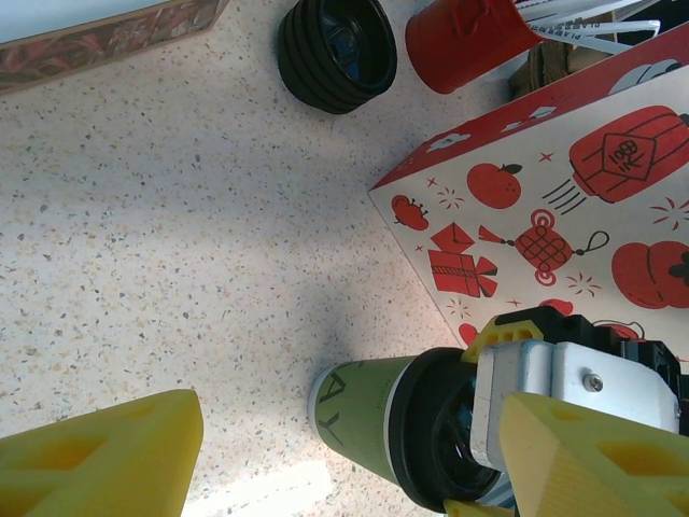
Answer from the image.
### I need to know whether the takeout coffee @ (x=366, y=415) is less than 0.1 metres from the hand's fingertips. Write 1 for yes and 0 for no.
0

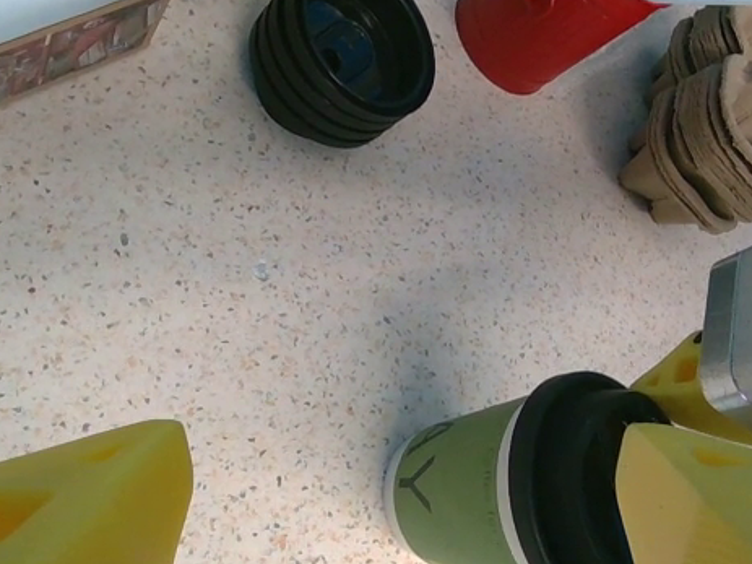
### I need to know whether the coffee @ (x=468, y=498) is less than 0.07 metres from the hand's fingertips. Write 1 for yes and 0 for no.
0

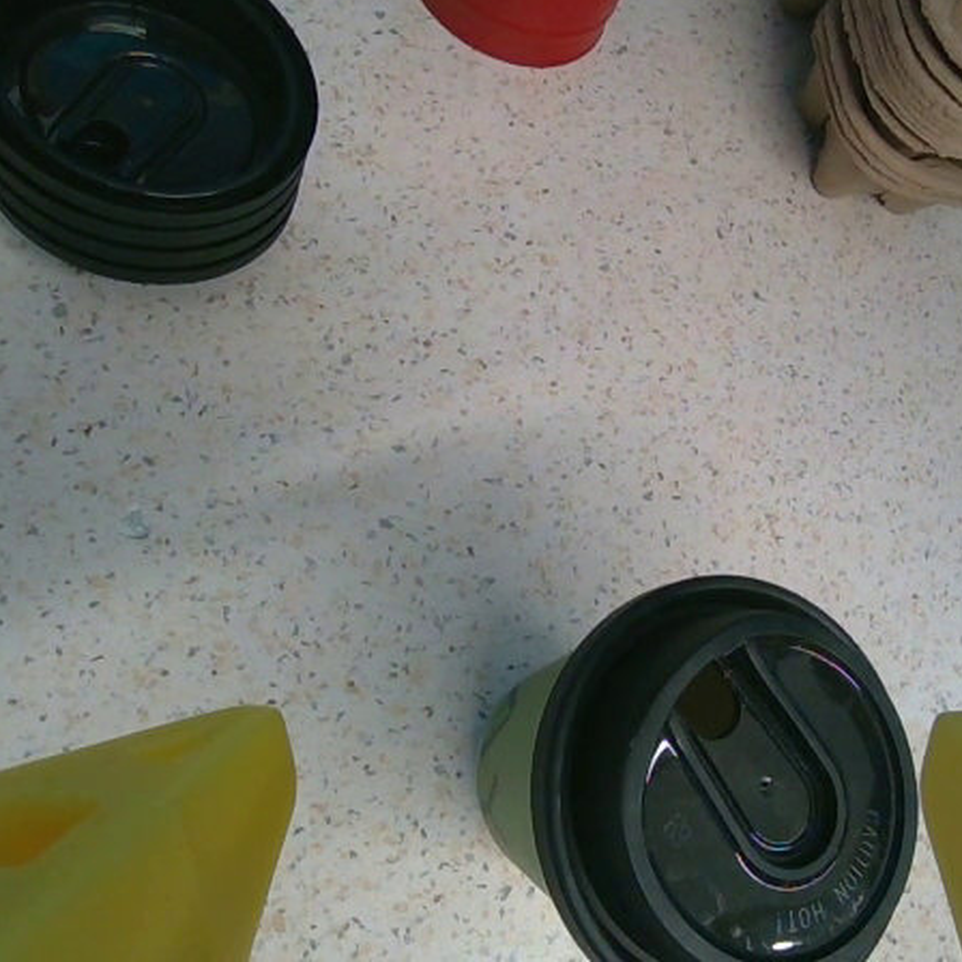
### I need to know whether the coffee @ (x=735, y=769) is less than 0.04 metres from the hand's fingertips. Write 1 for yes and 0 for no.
0

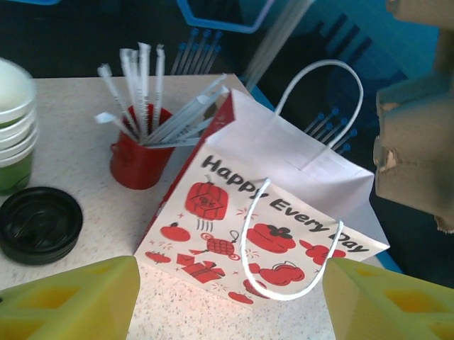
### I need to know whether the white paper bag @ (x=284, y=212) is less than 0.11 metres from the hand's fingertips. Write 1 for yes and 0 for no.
0

